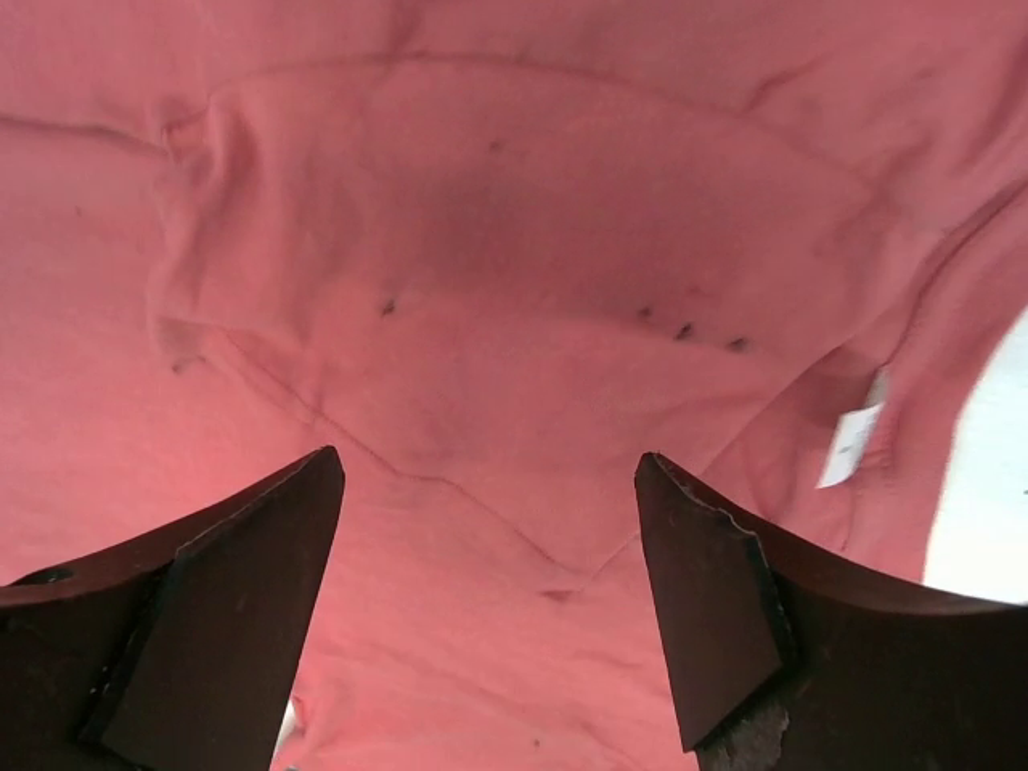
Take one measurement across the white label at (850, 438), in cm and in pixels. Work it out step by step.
Physical size ≈ 3.8 cm
Endpoints: (830, 485), (881, 367)
Size in the image = √((881 − 830)² + (485 − 367)²) = 129 px
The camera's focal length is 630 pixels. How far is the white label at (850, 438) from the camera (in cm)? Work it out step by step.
Depth = focal length × physical size ÷ size in the image = 630 × 3.8 ÷ 129 = 18.6 cm
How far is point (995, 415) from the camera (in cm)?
18.1
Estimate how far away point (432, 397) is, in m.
0.219
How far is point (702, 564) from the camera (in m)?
0.103
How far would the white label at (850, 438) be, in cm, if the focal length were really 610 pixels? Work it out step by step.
Depth = focal length × physical size ÷ size in the image = 610 × 3.8 ÷ 129 = 18.0 cm
